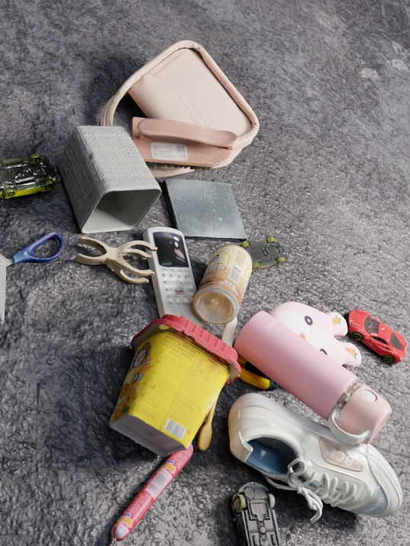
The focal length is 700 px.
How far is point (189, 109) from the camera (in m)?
0.99
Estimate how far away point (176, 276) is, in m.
0.90
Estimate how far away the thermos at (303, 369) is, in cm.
84.6
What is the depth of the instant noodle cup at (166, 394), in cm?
77.5
